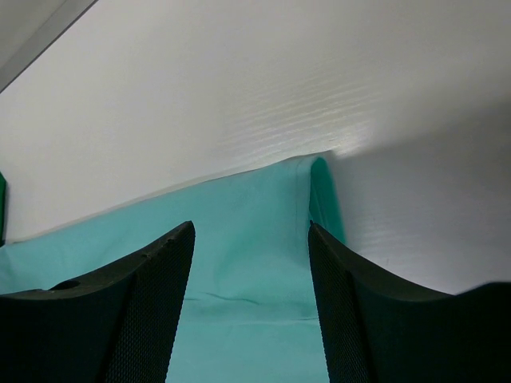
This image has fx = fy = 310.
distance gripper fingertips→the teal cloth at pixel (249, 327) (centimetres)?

13.8 centimetres

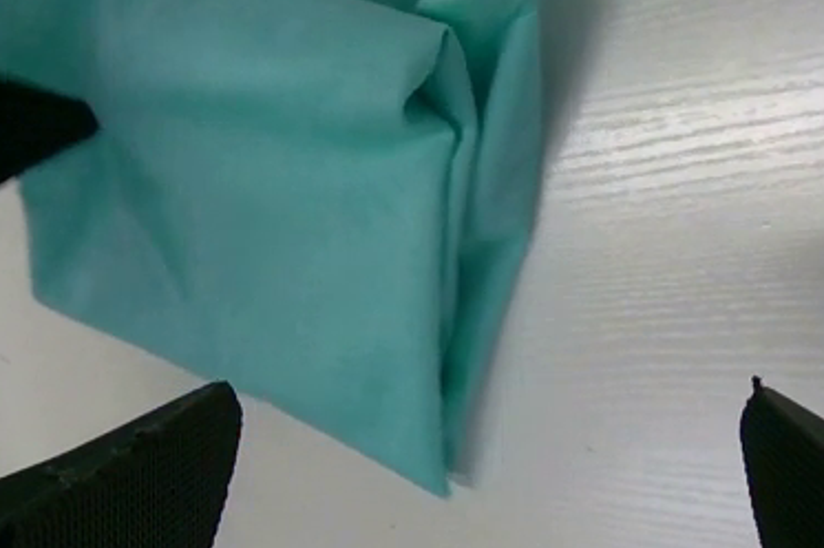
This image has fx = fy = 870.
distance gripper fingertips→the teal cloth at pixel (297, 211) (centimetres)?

21.1 centimetres

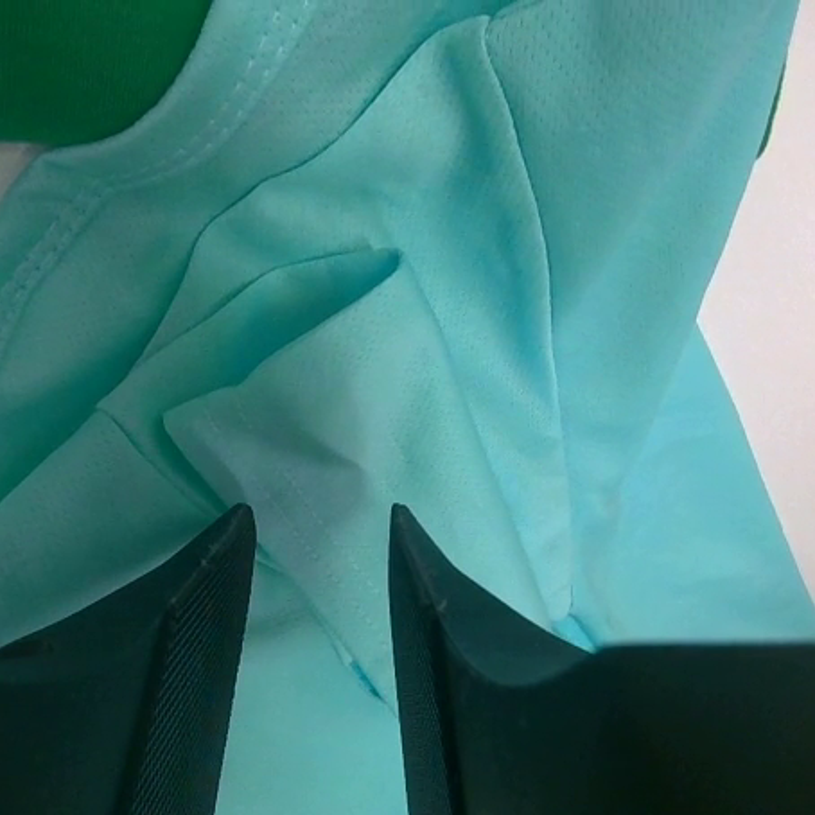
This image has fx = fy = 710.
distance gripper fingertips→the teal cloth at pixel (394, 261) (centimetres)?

5.6 centimetres

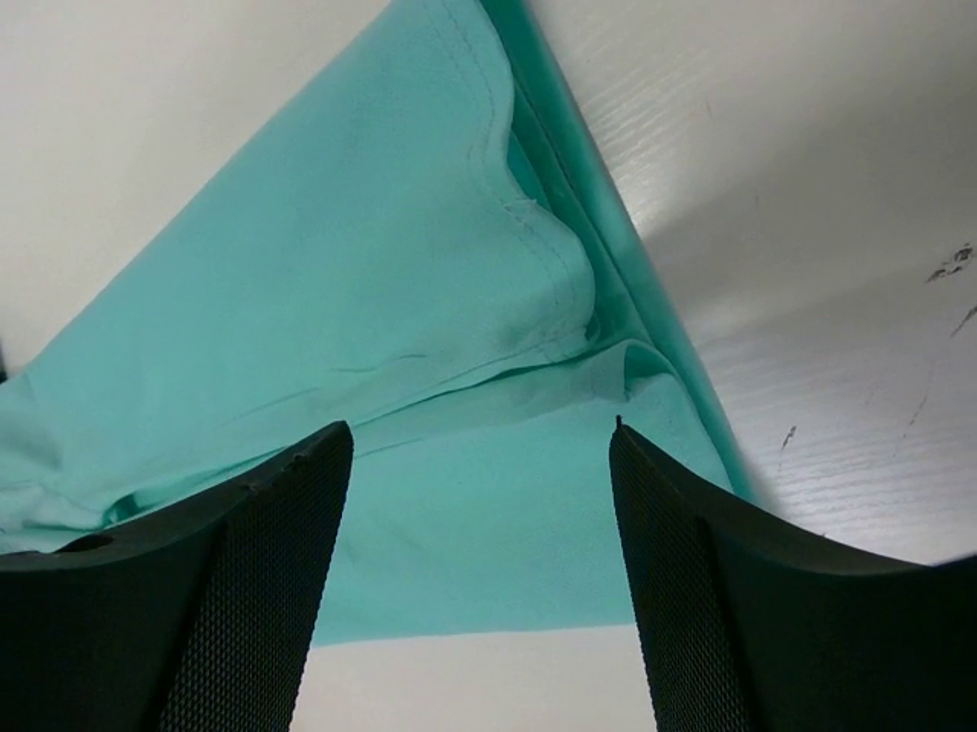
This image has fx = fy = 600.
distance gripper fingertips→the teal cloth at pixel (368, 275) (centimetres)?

9.4 centimetres

